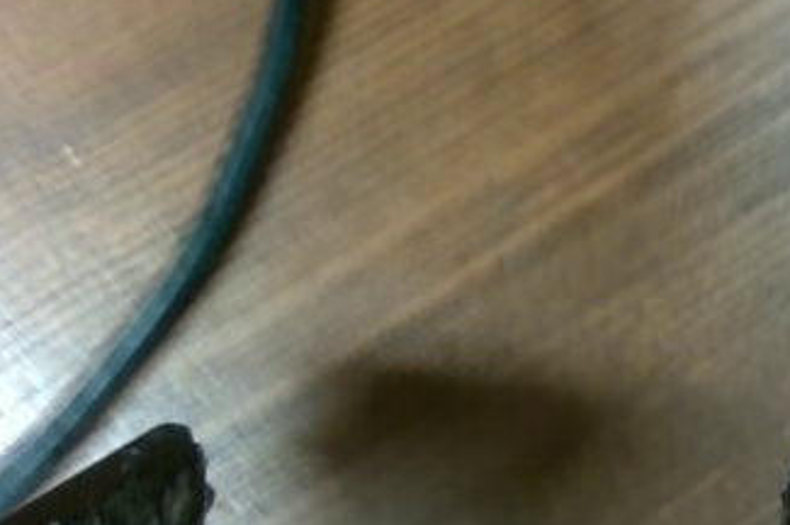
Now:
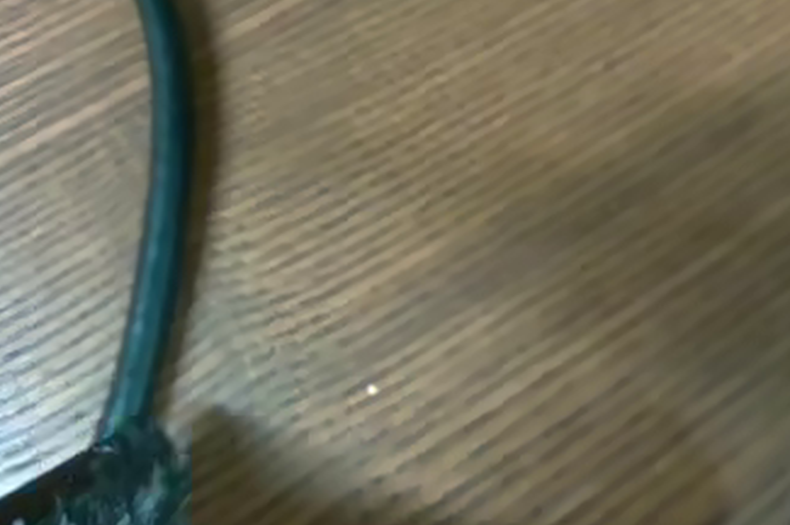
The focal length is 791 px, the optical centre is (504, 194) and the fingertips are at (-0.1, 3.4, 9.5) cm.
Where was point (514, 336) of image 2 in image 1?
[202, 121]
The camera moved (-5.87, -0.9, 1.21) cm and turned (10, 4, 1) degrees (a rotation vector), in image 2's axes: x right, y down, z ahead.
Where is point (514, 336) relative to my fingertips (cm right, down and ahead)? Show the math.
In image 1: (202, 121)
Lens distortion: small
Corrected for the turn = (202, 121) rotated by (-10, -4, -1) degrees = (137, 265)
Shift in x = 137 - 514 = -377 px
Pixels from centre = 137 - 504 = -367 px
Depth = (focal length * move right - pixels from centre * move ahead) / shift = (791 * (-5.87) - (-367) * 1.21) / (-377) = (-4643.17 - (-444.07)) / (-377) = -4199.1 / (-377) = 11.1 cm
Right of the camera = (x - centre x) * depth / focal length = (514 - 504) * 11.1 / 791 = 0.1 cm
Down from the camera = (y - centre y) * depth / focal length = (336 - 194) * 11.1 / 791 = 2.0 cm
Offset = (right, down, depth) - fingertips = (0.1, 2.0, 11.1) - (-0.1, 3.4, 9.5) = (0.2, -1.4, 1.6) cm
Is that point where the fingertips would close? no
